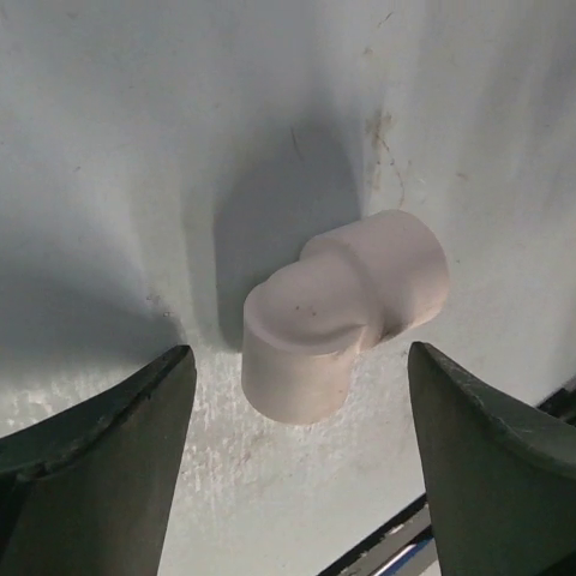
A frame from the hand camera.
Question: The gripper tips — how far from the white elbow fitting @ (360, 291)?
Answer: approximately 2.7 centimeters

